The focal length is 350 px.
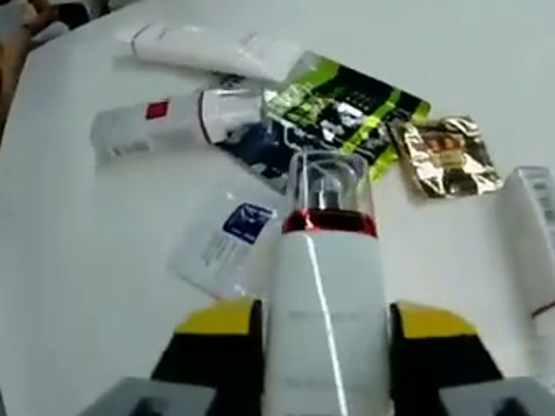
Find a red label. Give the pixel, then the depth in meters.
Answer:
(157, 112), 0.202 meters

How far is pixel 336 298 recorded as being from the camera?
97 millimetres

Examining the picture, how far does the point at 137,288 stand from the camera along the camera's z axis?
0.174m

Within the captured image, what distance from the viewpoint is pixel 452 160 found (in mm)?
192

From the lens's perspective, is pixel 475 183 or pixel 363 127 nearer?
pixel 475 183

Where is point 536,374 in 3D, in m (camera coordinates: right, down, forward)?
(0.120, 0.090, 0.121)

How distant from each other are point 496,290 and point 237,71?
0.744 feet

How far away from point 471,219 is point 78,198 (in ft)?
0.818

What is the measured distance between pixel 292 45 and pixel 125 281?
0.210 m

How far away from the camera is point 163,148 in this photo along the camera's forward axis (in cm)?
21.5

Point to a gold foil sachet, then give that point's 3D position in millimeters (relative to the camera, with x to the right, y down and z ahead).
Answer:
(448,153), at (107, -32, 195)

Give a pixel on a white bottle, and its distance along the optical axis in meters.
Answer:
(325, 326), 0.093 meters

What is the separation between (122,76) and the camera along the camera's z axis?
28.2 centimetres

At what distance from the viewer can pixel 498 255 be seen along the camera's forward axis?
0.522 ft

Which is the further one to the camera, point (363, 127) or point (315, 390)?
point (363, 127)

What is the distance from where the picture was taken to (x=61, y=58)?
32.5 cm

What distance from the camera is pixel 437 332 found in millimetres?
83

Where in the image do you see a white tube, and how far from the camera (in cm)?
(211,51), 25.0 cm

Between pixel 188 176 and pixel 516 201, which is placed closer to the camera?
pixel 516 201

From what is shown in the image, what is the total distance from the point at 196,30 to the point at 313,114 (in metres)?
0.136

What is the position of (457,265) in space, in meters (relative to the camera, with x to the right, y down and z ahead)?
(0.091, 0.033, 0.161)
